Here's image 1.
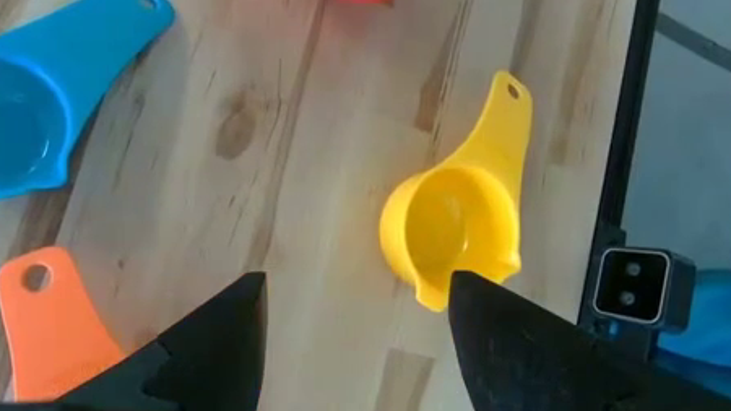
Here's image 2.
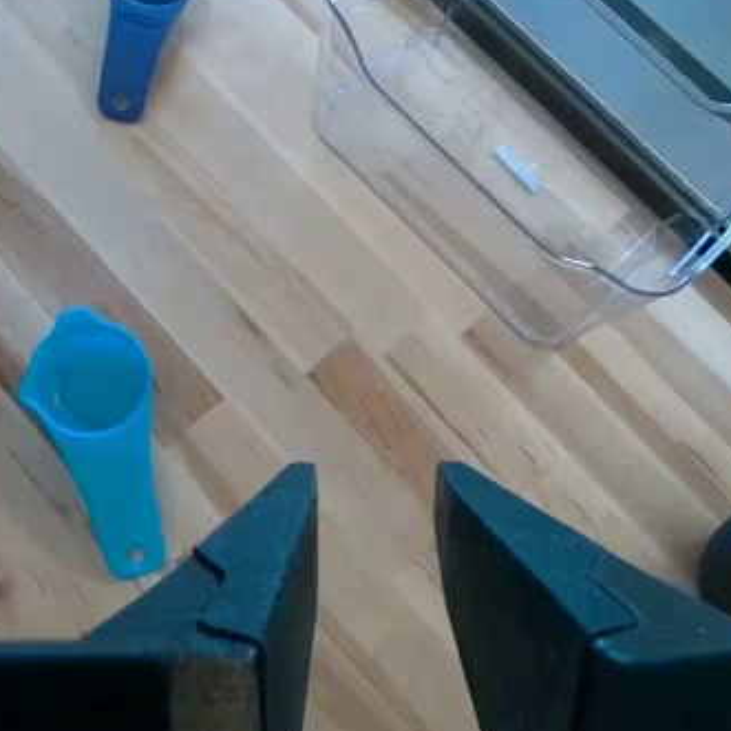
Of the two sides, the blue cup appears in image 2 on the left.
